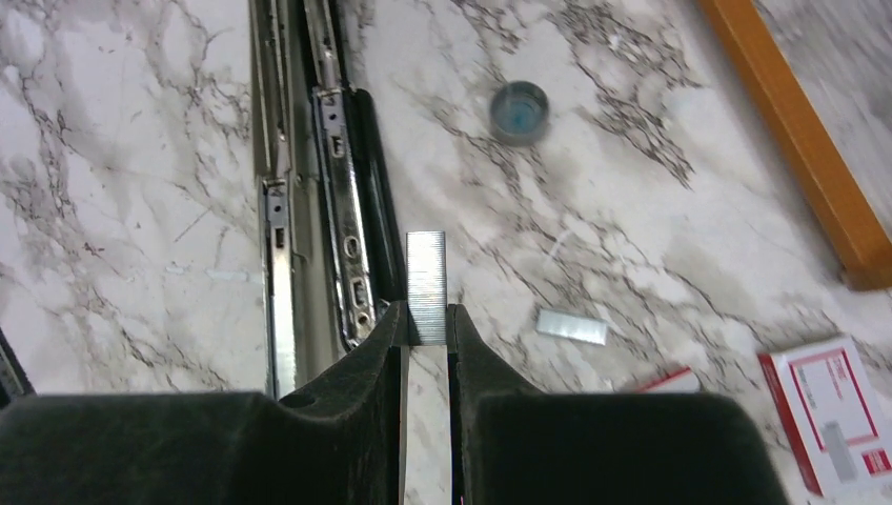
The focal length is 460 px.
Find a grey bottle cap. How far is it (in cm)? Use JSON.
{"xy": [519, 107], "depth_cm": 25.5}
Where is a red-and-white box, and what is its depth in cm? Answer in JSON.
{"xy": [837, 426], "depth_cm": 21.4}
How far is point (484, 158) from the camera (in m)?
0.258
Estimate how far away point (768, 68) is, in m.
0.221
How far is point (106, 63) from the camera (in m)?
0.293
